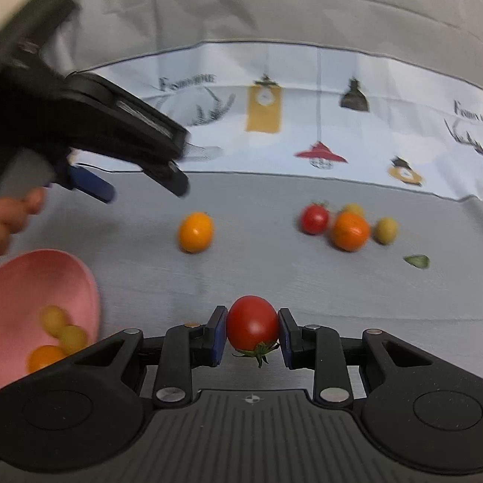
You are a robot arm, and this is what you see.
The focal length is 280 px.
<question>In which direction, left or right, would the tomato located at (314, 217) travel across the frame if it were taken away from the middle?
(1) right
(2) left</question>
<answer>(1) right</answer>
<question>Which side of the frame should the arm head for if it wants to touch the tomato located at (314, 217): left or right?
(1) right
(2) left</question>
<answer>(1) right</answer>
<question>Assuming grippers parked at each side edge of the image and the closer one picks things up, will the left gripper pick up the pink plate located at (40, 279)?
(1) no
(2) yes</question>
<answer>(2) yes</answer>
